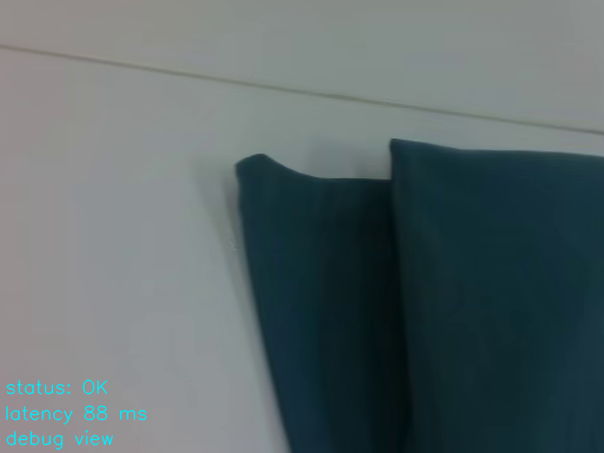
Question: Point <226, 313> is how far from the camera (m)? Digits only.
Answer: 0.234

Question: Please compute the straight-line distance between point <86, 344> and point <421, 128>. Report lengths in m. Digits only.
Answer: 0.184

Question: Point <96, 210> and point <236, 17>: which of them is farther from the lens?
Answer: point <236, 17>

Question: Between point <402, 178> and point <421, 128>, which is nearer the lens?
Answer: point <402, 178>

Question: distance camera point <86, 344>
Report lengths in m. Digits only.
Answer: 0.210

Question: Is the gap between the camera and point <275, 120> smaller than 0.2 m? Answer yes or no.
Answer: no

